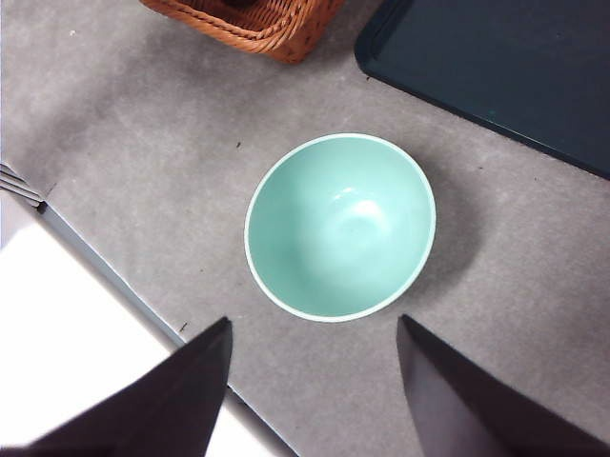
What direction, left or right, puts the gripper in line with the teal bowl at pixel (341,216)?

Right.

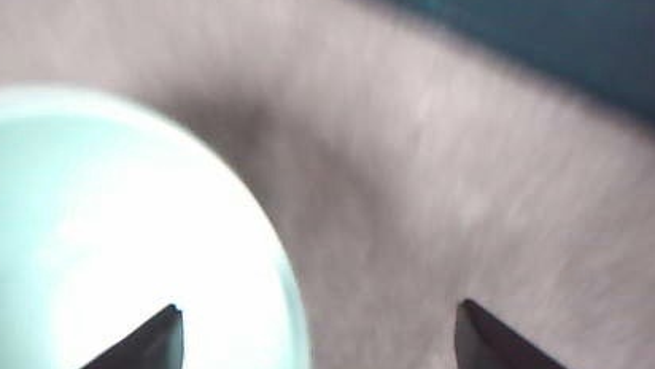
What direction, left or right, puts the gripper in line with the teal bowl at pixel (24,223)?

Left.

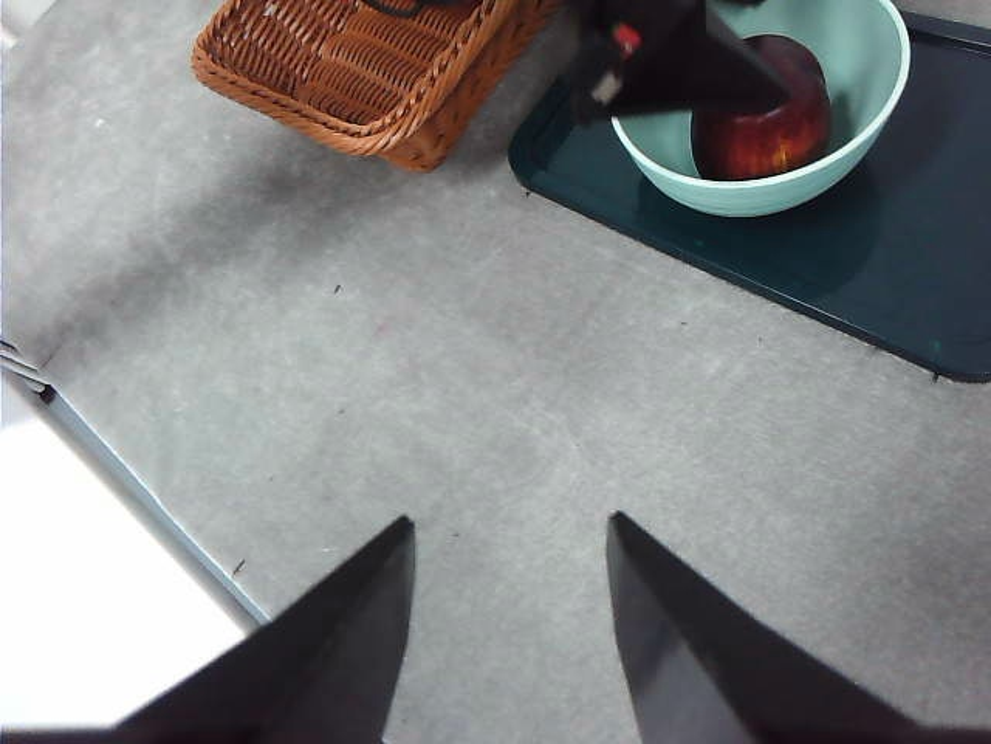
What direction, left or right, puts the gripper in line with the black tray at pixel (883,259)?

Right.

